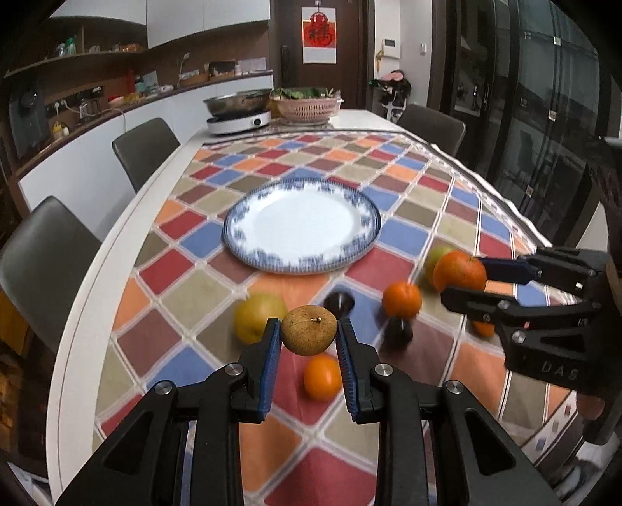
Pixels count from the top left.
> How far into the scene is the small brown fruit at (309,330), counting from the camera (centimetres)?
Close to 10.1 centimetres.
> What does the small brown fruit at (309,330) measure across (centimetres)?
Maybe 2.5 centimetres.
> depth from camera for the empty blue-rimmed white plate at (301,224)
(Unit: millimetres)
332 millimetres or so.
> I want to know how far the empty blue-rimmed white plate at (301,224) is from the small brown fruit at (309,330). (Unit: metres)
Straight line: 0.246 metres.
